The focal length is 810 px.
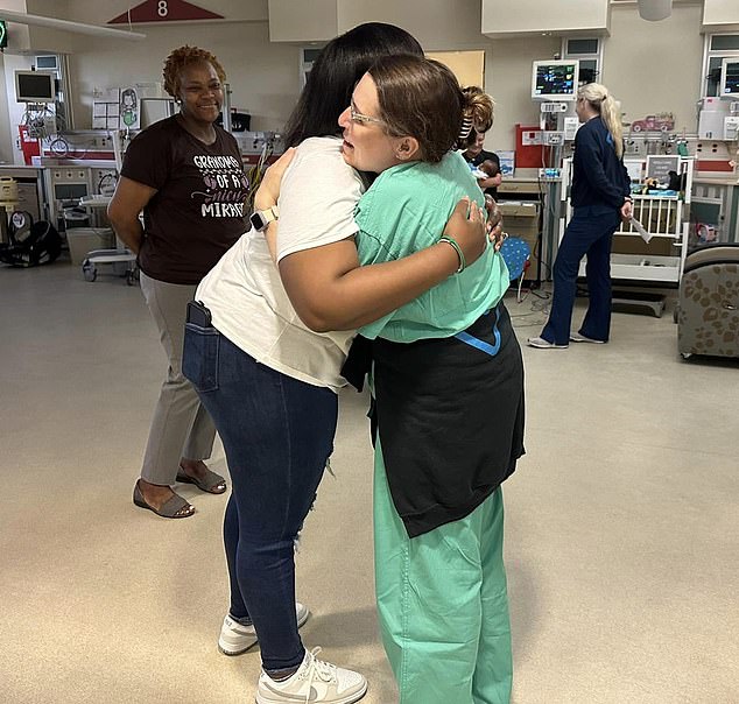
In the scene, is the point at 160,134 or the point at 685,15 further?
the point at 685,15

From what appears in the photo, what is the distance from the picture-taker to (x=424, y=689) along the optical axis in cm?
144

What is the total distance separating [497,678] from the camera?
164 centimetres

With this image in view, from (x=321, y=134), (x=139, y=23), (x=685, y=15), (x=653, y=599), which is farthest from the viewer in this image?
(x=139, y=23)

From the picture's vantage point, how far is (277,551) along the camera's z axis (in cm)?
157

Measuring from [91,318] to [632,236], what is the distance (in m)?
3.98

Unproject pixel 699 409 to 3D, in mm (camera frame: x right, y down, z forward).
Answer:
(1489, 260, 3654)

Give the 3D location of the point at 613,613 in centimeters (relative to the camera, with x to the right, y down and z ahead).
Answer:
(63, 68, 211)

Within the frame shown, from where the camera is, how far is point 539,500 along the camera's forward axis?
2.76 metres

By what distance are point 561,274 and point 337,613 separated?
10.3 ft

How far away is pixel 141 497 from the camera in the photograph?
2709 millimetres

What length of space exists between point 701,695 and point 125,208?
6.60 feet

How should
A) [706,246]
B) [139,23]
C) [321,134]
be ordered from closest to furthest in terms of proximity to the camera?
1. [321,134]
2. [706,246]
3. [139,23]

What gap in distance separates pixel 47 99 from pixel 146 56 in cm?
106

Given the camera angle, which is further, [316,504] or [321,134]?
[316,504]

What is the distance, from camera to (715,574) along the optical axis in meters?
2.29

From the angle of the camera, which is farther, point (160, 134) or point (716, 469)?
point (716, 469)

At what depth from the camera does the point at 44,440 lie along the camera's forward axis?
333 centimetres

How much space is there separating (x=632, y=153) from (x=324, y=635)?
539 centimetres

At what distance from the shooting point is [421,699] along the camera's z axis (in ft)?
4.77

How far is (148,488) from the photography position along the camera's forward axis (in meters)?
2.68

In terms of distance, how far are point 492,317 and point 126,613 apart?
135 cm

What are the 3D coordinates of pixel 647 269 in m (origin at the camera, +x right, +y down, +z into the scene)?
(1.96, -0.58, 5.71)
